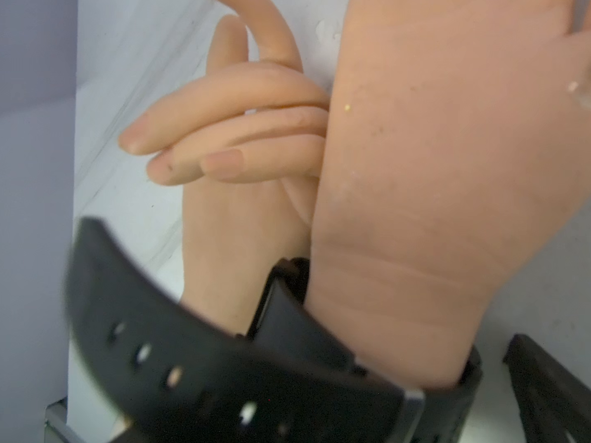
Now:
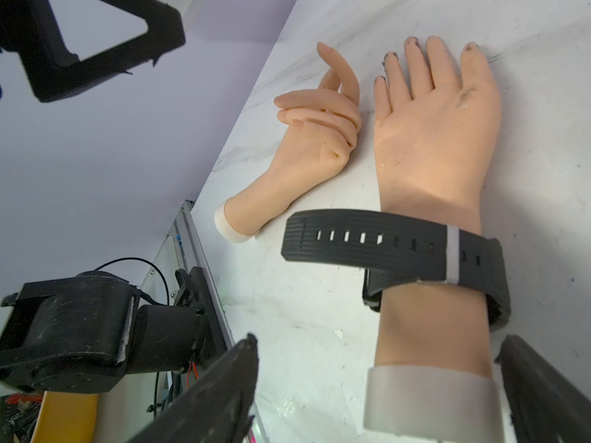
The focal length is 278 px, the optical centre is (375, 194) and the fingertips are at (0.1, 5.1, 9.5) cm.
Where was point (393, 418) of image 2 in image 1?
out of view
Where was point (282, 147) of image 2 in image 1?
[191, 232]
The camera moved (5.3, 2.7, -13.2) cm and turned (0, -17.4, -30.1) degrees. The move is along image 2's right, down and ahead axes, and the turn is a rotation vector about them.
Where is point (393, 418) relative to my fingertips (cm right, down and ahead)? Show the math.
Match in image 1: out of view, so can't triangulate
Depth ≈ 9.1 cm
Right of the camera ≈ 0.6 cm
Down from the camera ≈ 6.8 cm
Offset = (right, down, depth) - fingertips = (0.6, 6.8, 9.1) - (0.1, 5.1, 9.5) = (0.5, 1.7, -0.4) cm
Is that point where the fingertips would close? maybe
